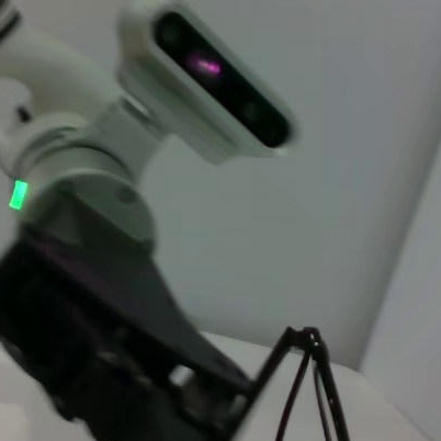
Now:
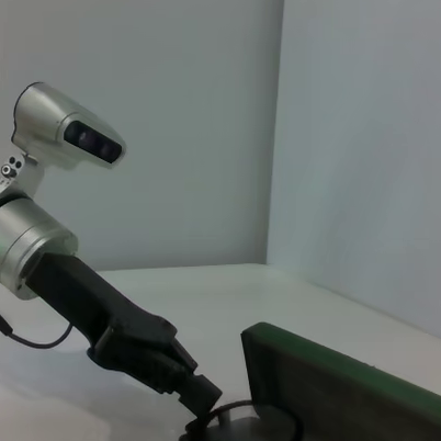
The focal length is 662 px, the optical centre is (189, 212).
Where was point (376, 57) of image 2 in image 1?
out of view
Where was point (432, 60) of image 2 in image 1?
out of view
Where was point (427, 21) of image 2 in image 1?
out of view
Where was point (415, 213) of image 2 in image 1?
out of view
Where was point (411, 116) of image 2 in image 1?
out of view
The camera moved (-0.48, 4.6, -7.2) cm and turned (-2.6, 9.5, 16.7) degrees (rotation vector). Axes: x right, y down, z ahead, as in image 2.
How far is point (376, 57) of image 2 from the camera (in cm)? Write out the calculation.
Match in image 1: out of view, so can't triangulate
Depth ~ 66.7 cm
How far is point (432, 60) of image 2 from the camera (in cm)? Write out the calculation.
Match in image 1: out of view, so can't triangulate
Depth ~ 60.2 cm
